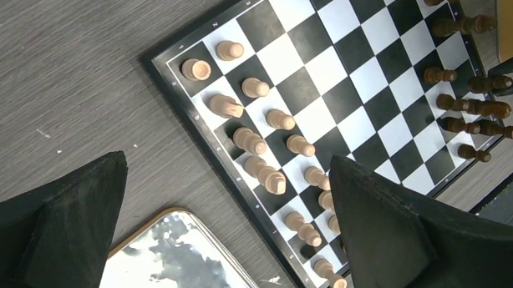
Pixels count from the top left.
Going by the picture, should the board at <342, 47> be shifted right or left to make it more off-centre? right
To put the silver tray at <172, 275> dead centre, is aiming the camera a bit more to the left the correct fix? yes
